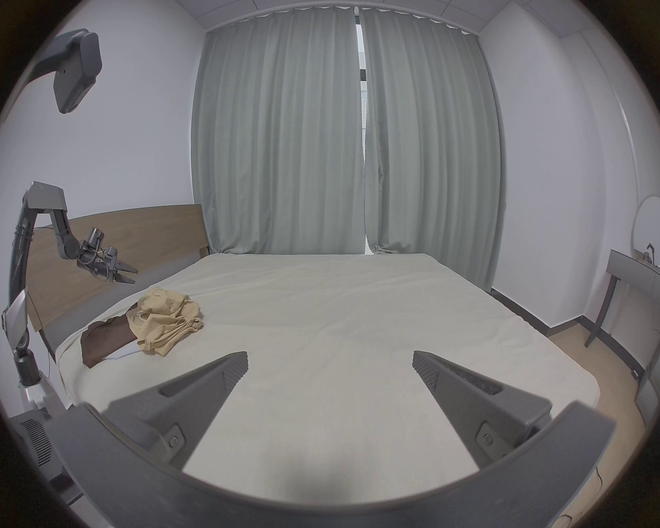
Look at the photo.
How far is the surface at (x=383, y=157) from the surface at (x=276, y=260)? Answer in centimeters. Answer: ~113.6 cm.
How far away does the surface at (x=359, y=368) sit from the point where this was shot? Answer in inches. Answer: ~15.6 in.
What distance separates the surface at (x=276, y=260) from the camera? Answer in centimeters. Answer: ~129.0 cm.
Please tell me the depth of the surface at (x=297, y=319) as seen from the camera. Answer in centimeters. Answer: ~60.6 cm.
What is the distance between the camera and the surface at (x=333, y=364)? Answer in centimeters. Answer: ~41.2 cm.
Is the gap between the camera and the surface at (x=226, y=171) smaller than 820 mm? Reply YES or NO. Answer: NO.
